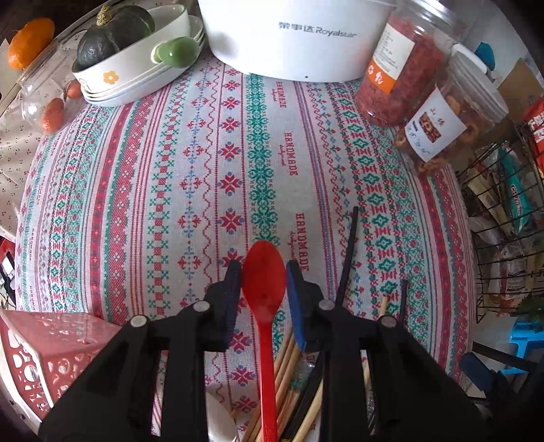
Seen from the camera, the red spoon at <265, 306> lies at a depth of 5 in.
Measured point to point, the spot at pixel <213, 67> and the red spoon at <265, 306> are 10 in apart.
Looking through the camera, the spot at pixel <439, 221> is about 6 in away.
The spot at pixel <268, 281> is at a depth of 5 in.
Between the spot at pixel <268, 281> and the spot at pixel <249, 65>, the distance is 8 in.
